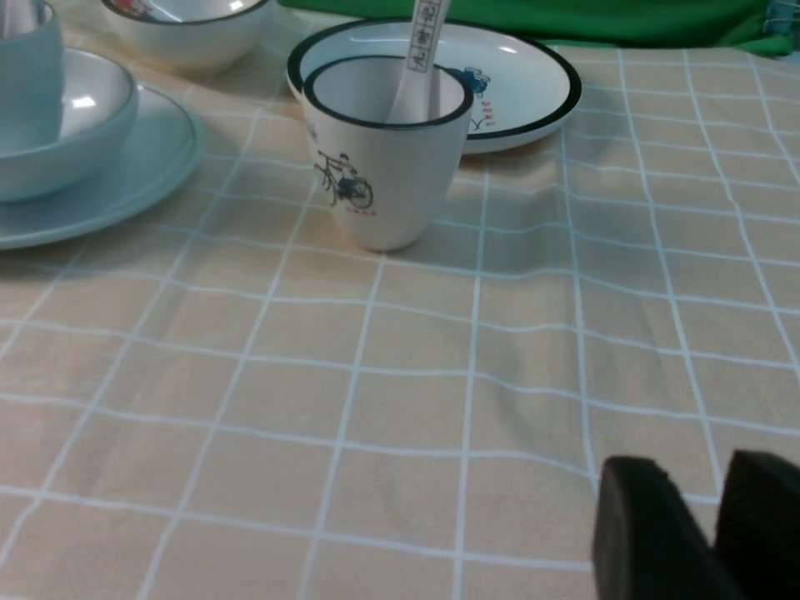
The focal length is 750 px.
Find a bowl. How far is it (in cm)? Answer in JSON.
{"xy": [190, 36], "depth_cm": 46.2}
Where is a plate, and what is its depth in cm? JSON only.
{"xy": [523, 80], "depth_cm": 51.7}
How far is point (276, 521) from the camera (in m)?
0.259
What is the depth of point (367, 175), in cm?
33.5
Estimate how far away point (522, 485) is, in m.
0.276
